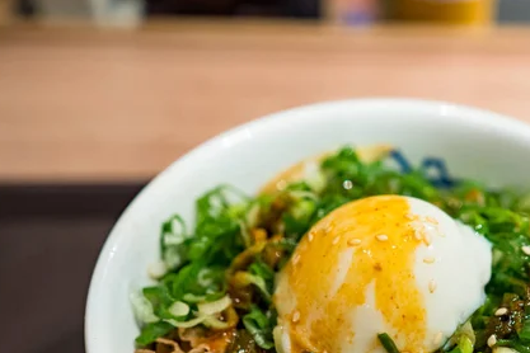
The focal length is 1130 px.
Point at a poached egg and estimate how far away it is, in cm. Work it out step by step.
Position in the image: (379, 285)
Edge pixels: (275, 330), (486, 241)
Apparent size = sqrt((486 - 275)^2 + (330 - 241)^2) = 229 px
Real size: about 5.3 cm
Distance = focal length * real size / apparent size = 1130 * 5.3 / 229 = 26.2 cm
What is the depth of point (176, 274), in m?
0.279
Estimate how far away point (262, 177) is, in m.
0.304
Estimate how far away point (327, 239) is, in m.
0.265
